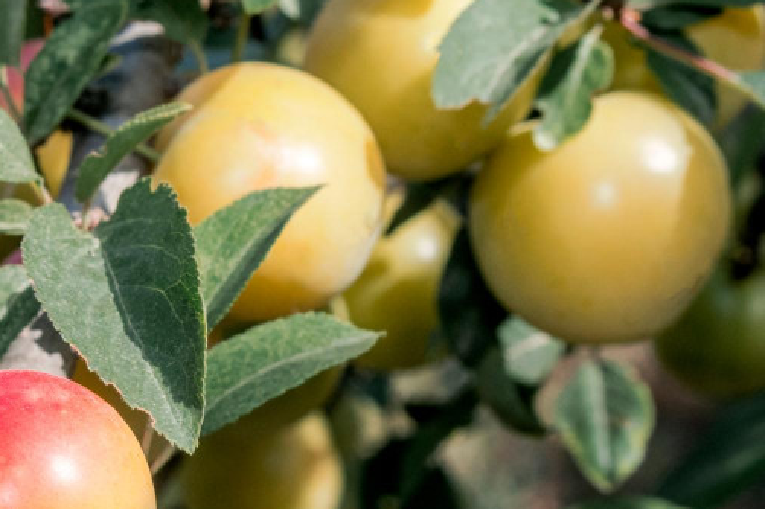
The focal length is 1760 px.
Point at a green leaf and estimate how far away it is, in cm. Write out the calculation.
Location: (130, 302)
Edges: (60, 204), (194, 445)
Size in pixels = √((194 - 60)² + (445 - 204)²) = 276 px
Physical size ≈ 4.0 cm
Distance from the camera = focal length × physical size / size in pixels = 1760 × 4.0 / 276 = 25.5 cm
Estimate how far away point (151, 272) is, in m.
0.26
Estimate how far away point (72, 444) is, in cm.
24.1
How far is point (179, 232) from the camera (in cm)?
25.6
